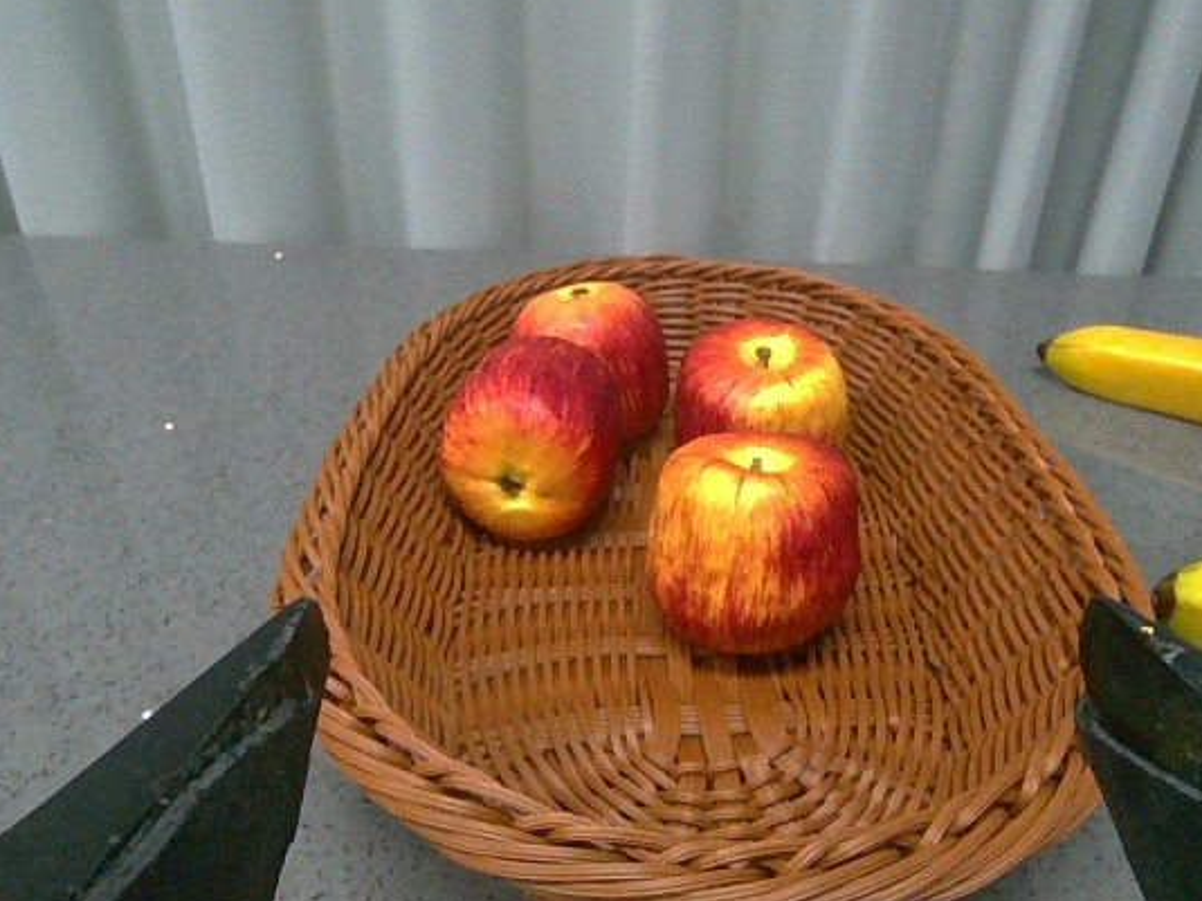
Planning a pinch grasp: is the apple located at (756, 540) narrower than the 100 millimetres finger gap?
yes

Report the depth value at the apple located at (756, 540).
That's 26 centimetres.

